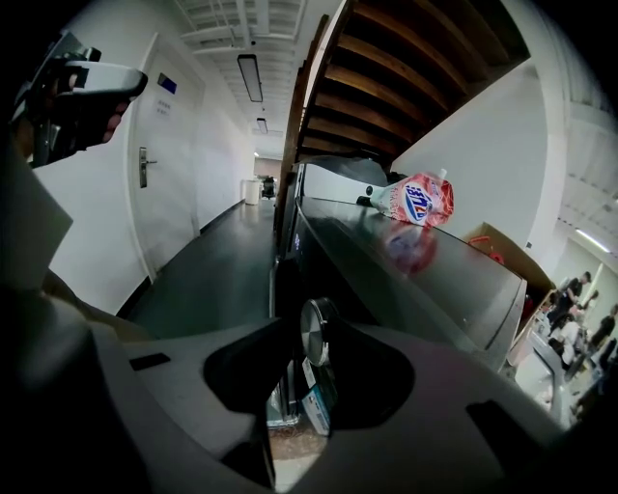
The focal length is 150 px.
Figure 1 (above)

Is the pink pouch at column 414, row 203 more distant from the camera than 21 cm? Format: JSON {"answer": true}
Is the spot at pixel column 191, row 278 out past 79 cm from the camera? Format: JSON {"answer": true}
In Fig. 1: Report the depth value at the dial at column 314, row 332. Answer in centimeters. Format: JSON {"answer_cm": 11.8}
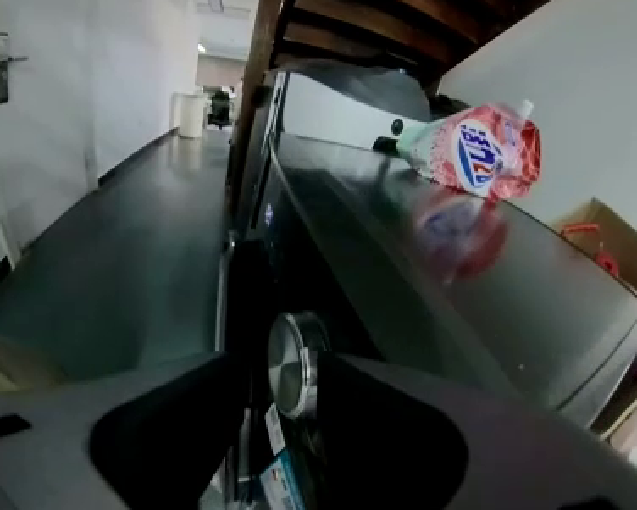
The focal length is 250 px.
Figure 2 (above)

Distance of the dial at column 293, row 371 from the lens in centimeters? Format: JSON {"answer_cm": 14.4}
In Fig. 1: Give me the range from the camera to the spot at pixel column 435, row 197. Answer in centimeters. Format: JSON {"answer_cm": 35.5}
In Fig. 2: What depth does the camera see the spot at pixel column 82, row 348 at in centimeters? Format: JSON {"answer_cm": 71.5}
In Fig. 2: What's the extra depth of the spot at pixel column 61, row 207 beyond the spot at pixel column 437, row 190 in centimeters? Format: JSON {"answer_cm": 79.7}
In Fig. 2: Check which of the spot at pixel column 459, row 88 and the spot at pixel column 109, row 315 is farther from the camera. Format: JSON {"answer": "spot at pixel column 459, row 88"}
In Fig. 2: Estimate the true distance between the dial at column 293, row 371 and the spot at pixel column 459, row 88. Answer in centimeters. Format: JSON {"answer_cm": 212.0}
